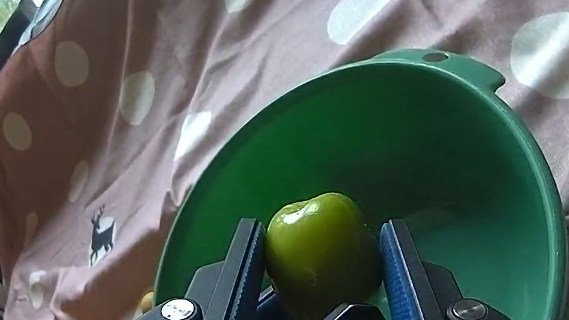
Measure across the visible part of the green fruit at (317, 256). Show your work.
True size ≈ 3.0 cm
Edges: (272, 280), (369, 230)
Size in the image = sqrt((369 - 272)^2 + (280 - 230)^2) = 109 px
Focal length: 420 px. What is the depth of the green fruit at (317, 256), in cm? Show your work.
Depth = focal length * true size / size in the image = 420 * 3.0 / 109 = 11.6 cm
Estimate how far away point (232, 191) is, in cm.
24.4
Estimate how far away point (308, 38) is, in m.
0.379
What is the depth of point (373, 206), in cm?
24.4
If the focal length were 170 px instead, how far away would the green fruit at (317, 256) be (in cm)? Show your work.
Depth = focal length * true size / size in the image = 170 * 3.0 / 109 = 4.7 cm
